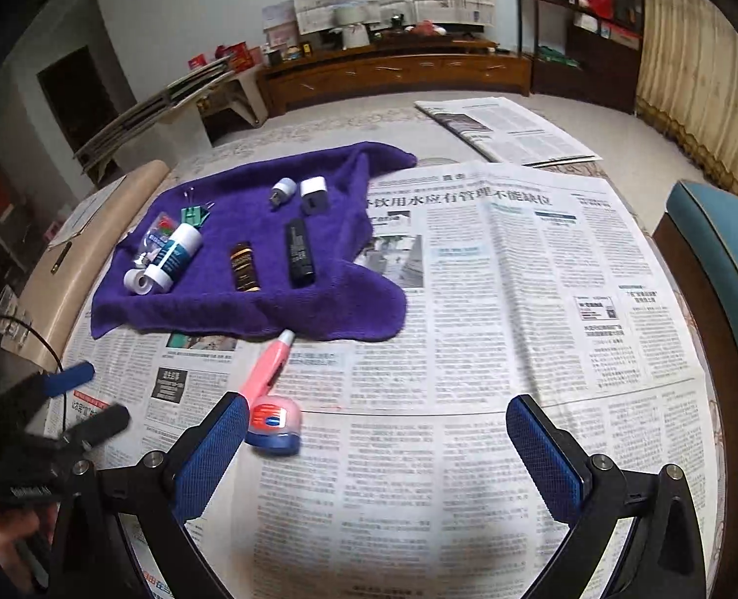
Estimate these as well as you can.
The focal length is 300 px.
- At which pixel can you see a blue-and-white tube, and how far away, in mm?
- (173, 257), 263 millimetres
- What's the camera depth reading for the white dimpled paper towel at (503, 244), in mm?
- The camera can't see the white dimpled paper towel from here.
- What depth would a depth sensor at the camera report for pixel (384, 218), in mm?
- approx. 278 millimetres
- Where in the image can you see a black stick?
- (299, 254)
